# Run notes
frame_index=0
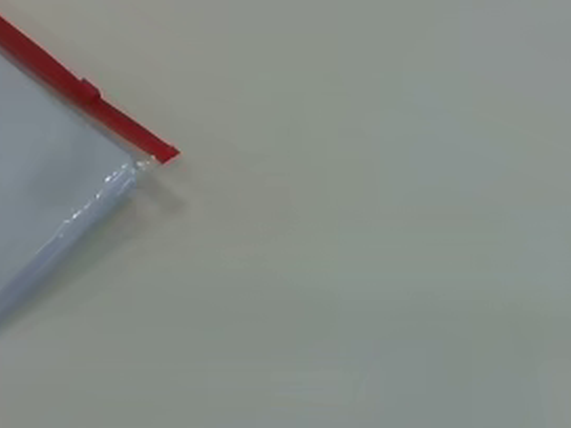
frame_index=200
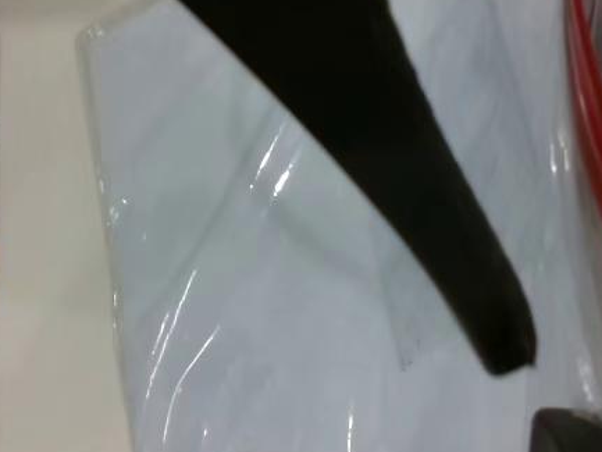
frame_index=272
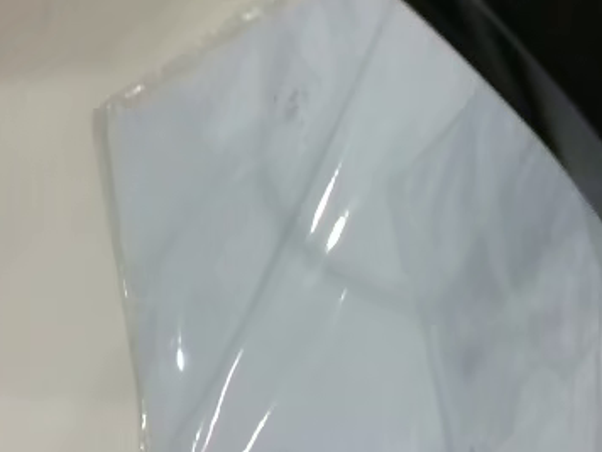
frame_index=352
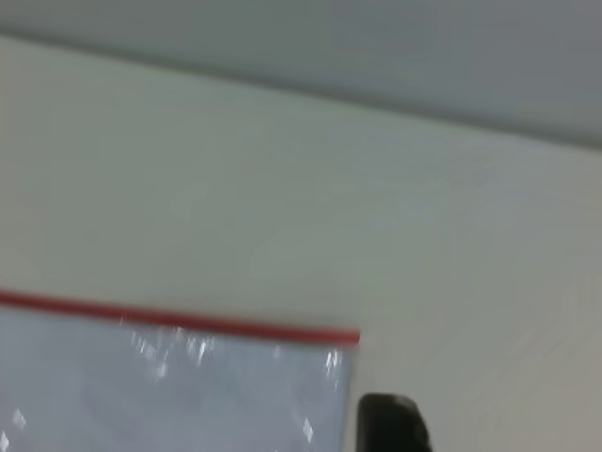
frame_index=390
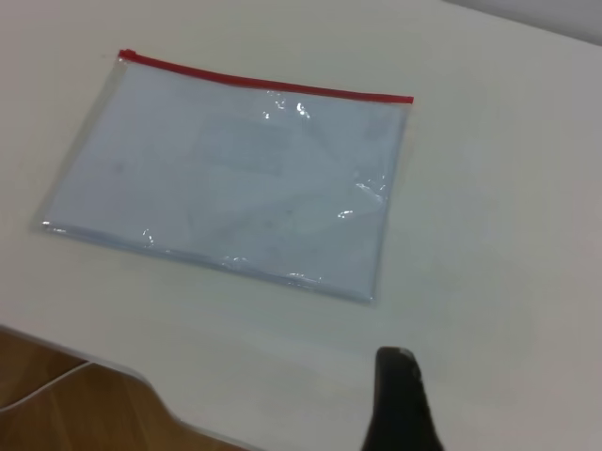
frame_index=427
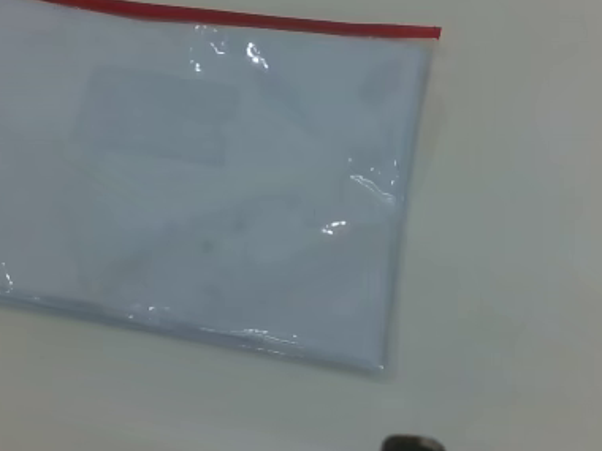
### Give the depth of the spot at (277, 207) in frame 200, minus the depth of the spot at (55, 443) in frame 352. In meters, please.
-0.375 m.

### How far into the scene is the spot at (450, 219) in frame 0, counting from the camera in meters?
0.557 m.

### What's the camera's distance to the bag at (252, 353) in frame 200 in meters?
0.273 m.

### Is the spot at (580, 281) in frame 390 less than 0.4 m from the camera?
Nope.

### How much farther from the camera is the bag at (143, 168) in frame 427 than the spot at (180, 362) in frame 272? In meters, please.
0.237 m.

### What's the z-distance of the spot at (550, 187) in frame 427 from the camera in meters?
0.578 m.

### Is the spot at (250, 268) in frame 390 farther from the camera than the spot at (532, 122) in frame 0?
Nope.

